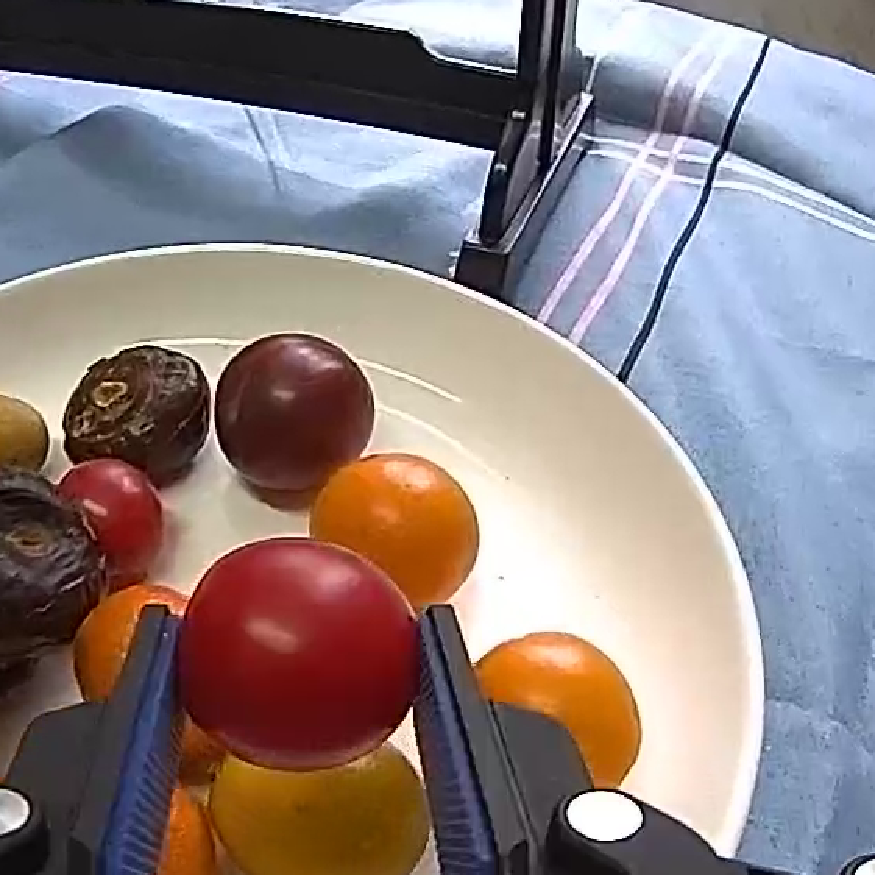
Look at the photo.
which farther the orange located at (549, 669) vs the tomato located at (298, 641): orange
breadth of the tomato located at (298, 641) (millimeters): 29
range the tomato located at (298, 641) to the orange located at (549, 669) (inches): 3.6
